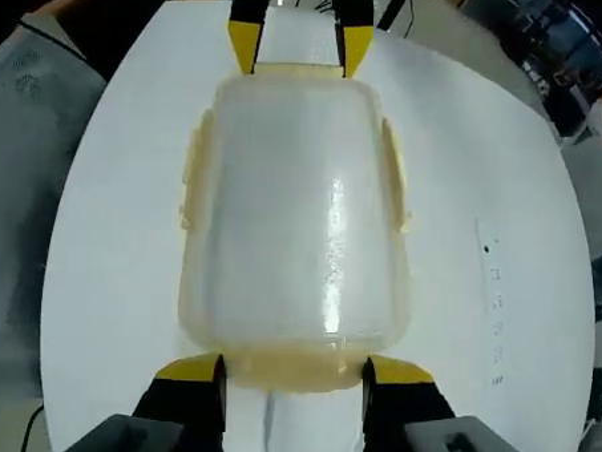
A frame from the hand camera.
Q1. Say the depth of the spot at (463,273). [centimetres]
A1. 34.2 centimetres

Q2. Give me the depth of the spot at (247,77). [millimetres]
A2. 172 millimetres

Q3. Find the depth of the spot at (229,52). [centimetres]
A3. 37.5 centimetres

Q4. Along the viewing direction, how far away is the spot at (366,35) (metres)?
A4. 0.151 metres

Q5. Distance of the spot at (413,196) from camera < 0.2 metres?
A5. Nope

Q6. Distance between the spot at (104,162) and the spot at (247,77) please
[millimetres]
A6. 226 millimetres

